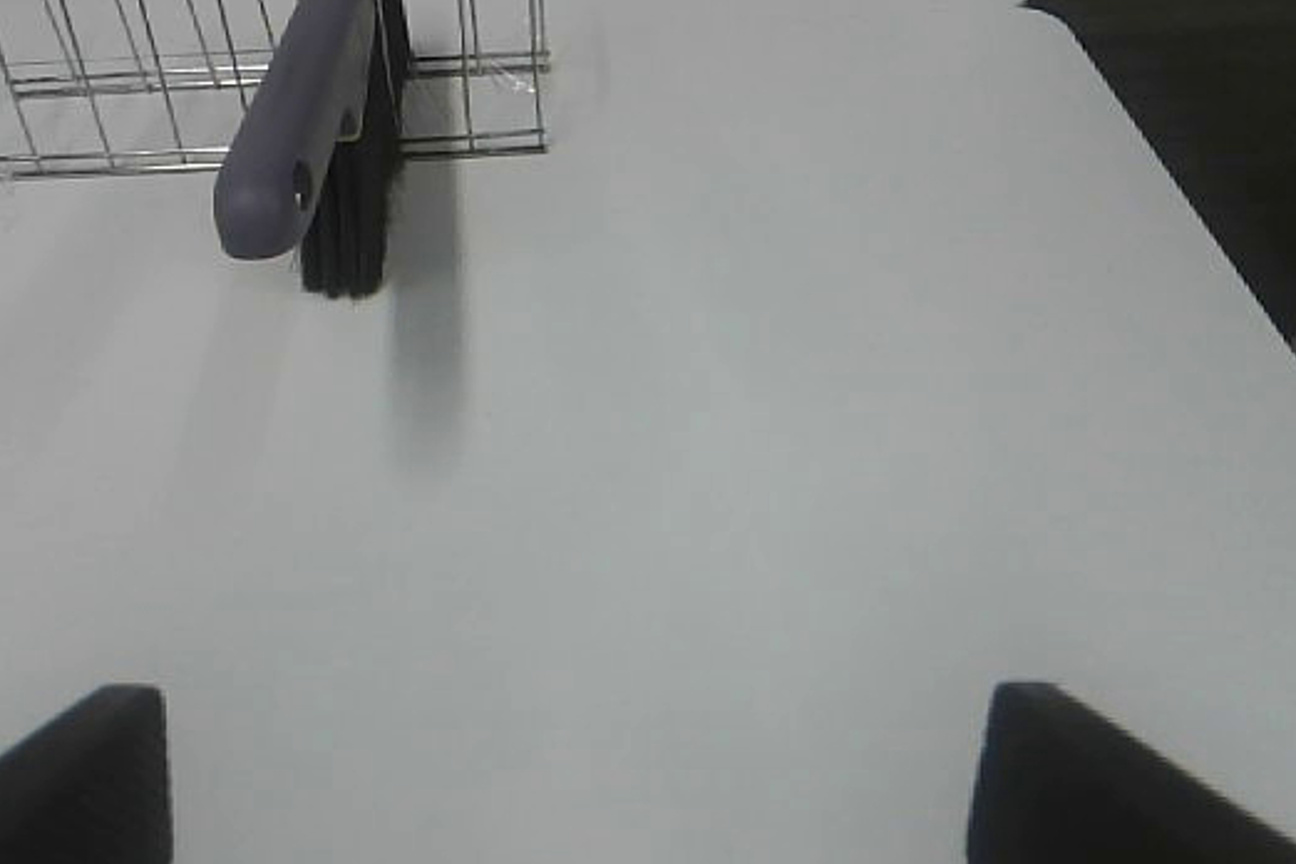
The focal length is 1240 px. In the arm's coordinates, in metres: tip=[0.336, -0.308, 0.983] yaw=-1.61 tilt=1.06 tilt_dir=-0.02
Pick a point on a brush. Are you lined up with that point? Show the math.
Brush: at (311, 98)
Where the gripper would land, going straight down: below the image
Offset right in the image ≈ -0.092 m
Offset up in the image ≈ 0.332 m
Image right, in the arm's axes = (cos(yaw), sin(yaw)) = (cos(-1.61), sin(-1.61)) = (-0.039, -0.999)
Image up, in the arm's axes = (-sin(yaw), cos(yaw)) = (0.999, -0.039)
Move = offset right × image right + offset up × image up = -0.092 × (-0.039, -0.999) + 0.332 × (0.999, -0.039) = (0.335, 0.079) m
New position = tip + move = (0.336, -0.308) + (0.335, 0.079) = (0.671, -0.229) m
Distance to move = √(0.335² + 0.079²) = 0.344 m
Lined up (within 0.02 m)? 0.344 ≥ 0.02, so no
